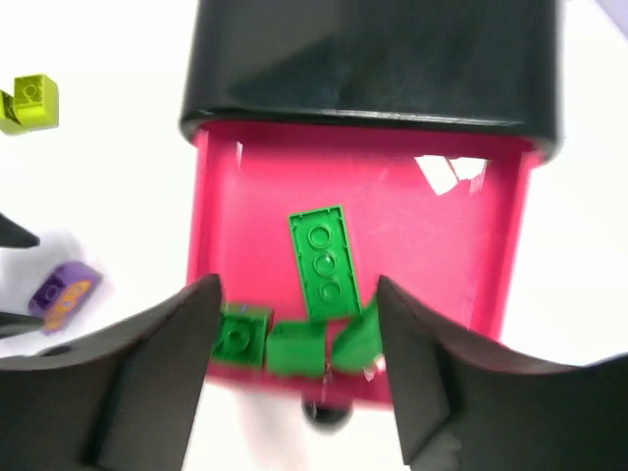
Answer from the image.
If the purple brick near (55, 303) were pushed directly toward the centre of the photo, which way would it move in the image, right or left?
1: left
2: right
2

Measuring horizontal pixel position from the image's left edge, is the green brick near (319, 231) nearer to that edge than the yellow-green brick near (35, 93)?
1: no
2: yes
1

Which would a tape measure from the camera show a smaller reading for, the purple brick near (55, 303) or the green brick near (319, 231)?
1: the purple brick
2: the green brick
2

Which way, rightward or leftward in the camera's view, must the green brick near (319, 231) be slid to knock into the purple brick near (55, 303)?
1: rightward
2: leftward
2

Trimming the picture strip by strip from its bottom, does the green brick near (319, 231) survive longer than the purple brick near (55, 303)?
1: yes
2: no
1

